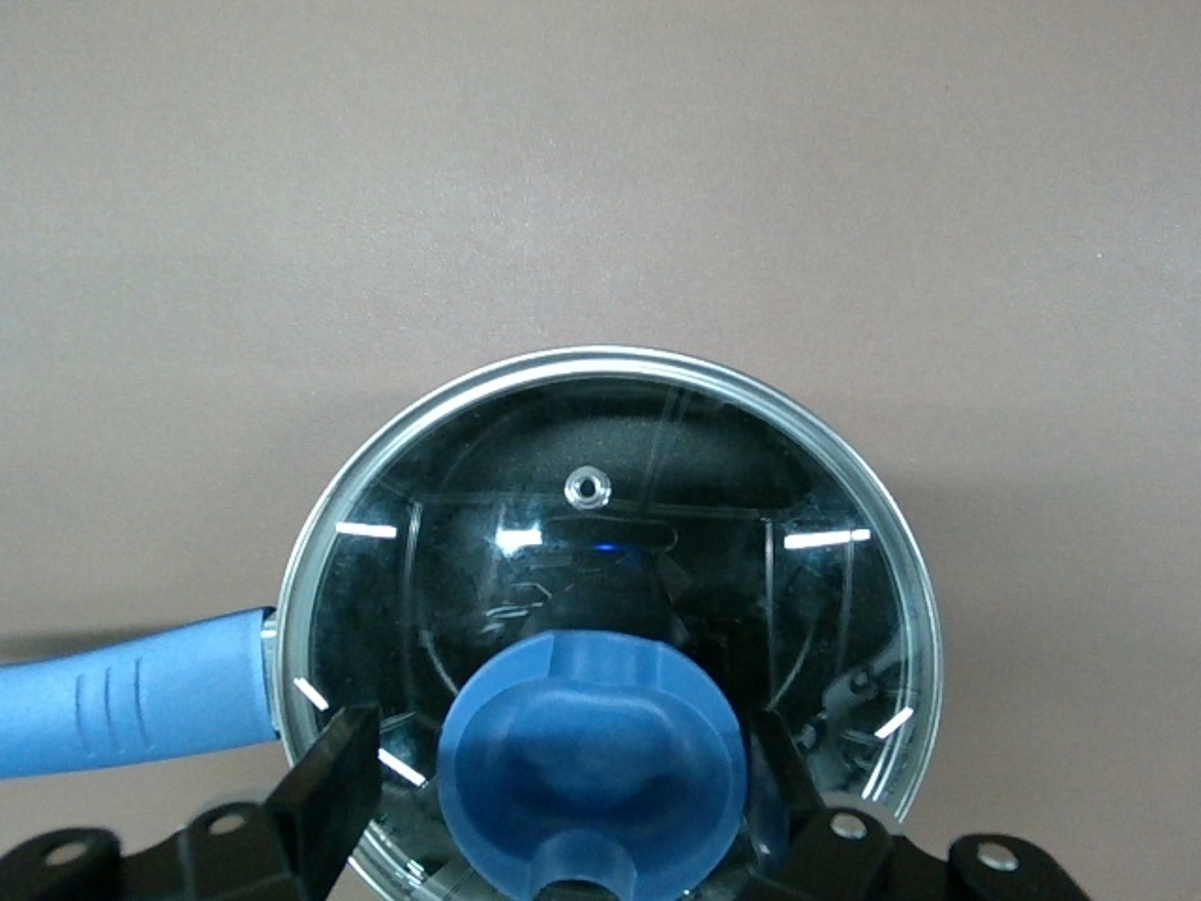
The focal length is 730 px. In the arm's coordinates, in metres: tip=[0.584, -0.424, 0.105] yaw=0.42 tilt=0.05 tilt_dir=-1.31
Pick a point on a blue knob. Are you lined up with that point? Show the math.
Blue knob: pixel (592, 761)
Spot straight below the gripper: (560, 733)
Offset right in the picture ≈ 0.008 m
Offset up in the picture ≈ 0.007 m (as if seen from straight overhead; perspective puts the point's pixel below the landing spot)
Picture right, in the arm's axes = (cos(yaw), sin(yaw)) = (cos(0.42), sin(0.42)) = (0.913, 0.408)
Picture up, in the arm's axes = (-sin(yaw), cos(yaw)) = (-0.408, 0.913)
Move = offset right × picture right + offset up × picture up = 0.008 × (0.913, 0.408) + 0.007 × (-0.408, 0.913) = (0.004, 0.010) m
Goal = tip + move = (0.584, -0.424) + (0.004, 0.010) = (0.588, -0.414) m
Length of the move = √(0.004² + 0.010²) = 0.011 m
Lined up (within 0.02 m)? 0.011 < 0.02, so yes
